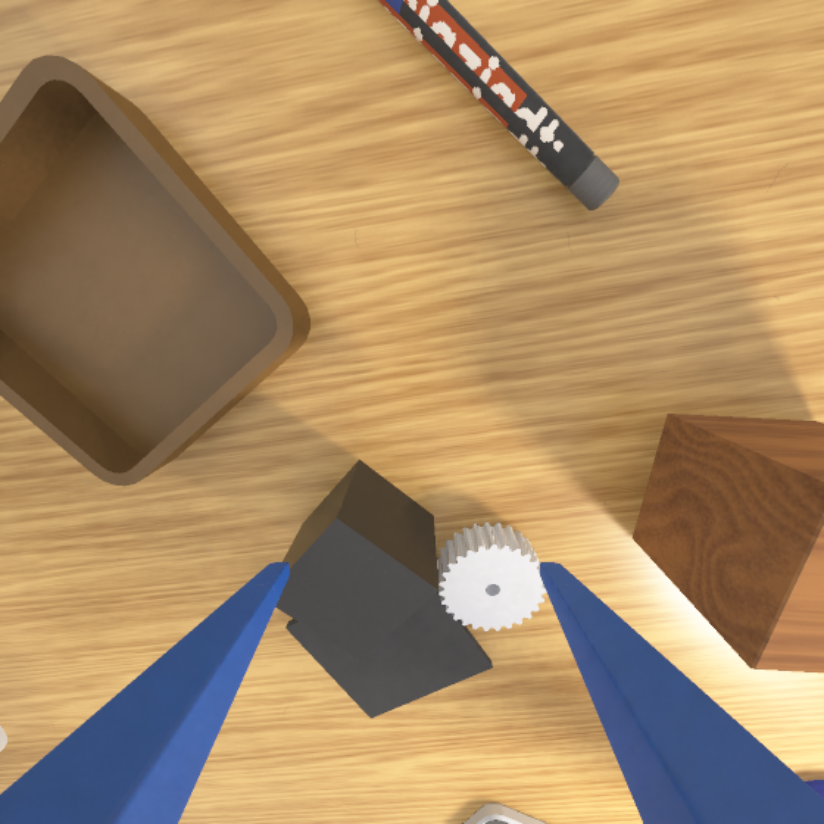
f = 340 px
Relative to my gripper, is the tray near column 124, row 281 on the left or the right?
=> left
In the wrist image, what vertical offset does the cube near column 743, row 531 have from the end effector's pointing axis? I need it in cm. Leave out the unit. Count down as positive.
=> -1.5
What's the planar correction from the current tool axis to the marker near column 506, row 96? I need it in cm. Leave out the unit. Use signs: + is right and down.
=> 2.8, -14.8
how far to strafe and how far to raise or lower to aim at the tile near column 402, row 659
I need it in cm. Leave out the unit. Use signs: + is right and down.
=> -0.7, 9.8
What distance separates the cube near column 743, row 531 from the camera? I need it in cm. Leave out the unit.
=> 11.0
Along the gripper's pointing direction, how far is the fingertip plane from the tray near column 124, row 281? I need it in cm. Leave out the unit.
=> 4.0
